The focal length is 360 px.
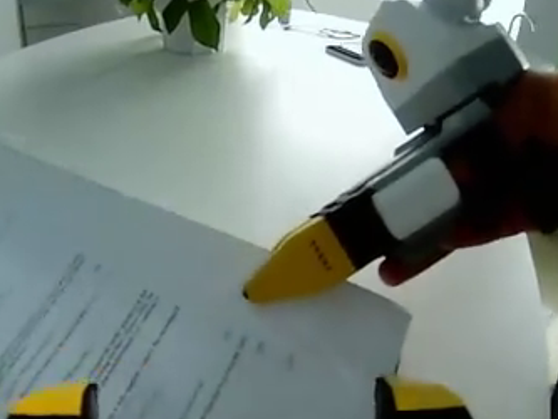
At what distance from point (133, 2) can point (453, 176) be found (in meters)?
0.717

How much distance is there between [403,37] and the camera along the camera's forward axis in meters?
0.149

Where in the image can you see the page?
(146,342)

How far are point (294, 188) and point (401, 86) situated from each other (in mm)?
159

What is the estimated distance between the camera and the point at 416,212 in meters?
0.125

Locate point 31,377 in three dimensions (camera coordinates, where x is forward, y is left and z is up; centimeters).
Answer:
(13.2, 12.4, -8.6)

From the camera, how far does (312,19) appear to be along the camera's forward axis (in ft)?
4.330

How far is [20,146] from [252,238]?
0.302 meters

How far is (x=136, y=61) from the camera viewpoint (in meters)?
0.606

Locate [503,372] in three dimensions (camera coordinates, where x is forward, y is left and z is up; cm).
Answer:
(18.6, -15.7, -10.7)

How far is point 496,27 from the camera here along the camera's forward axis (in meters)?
0.130

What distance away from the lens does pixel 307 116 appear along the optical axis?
1.466 ft

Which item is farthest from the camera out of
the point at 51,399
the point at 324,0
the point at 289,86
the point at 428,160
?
the point at 324,0

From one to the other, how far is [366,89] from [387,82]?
1.433 feet

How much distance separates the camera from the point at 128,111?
1.343ft

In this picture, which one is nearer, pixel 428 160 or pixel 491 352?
pixel 428 160

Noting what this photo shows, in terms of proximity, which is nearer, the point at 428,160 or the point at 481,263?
the point at 428,160

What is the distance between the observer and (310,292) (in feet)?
0.469
